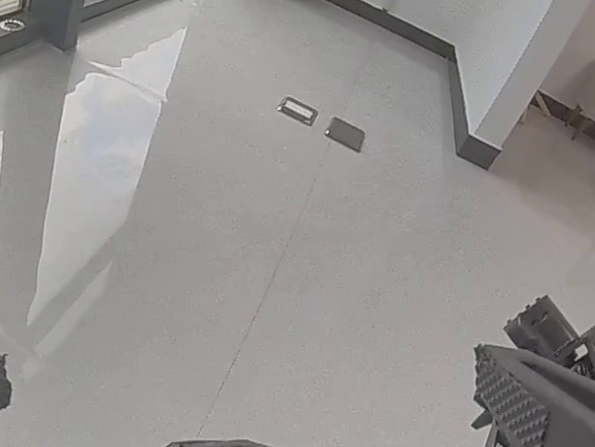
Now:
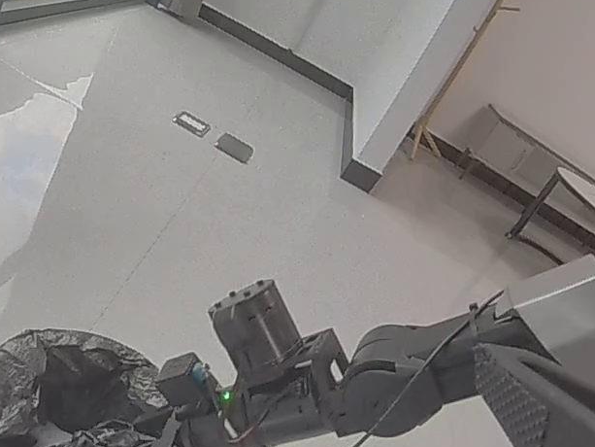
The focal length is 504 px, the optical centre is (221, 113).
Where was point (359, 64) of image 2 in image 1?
[460, 21]
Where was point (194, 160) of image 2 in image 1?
[306, 155]
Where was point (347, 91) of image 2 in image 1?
[449, 51]
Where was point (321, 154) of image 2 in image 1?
[430, 127]
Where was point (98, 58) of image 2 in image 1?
[187, 45]
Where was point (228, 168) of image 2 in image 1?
[342, 159]
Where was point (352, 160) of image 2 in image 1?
[469, 136]
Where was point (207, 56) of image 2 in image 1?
[299, 26]
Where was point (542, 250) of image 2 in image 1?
out of view
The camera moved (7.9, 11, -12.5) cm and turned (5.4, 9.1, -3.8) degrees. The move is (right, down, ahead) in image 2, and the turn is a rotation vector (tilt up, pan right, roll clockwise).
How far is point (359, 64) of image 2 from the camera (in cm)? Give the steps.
Match in image 1: (460, 21)
Lens distortion: too large to triangulate
Estimated depth ≈ 298.5 cm
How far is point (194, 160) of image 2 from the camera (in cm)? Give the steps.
Match in image 1: (306, 155)
Lens distortion: small
With the camera's turn undone = (306, 155) rotated by (-5.4, -9.1, 3.8) degrees = (221, 205)
Shift in y = 205 − 160 = 45 px
Pixels from centre = 205 − 113 = 92 px
Depth = (focal length × move down − pixels from centre × move ahead) ÷ shift = (504 × 11 − 92 × (-12.5)) ÷ 45 = (5544 − (-1150)) ÷ 45 = 6694 ÷ 45 = 148.8 cm
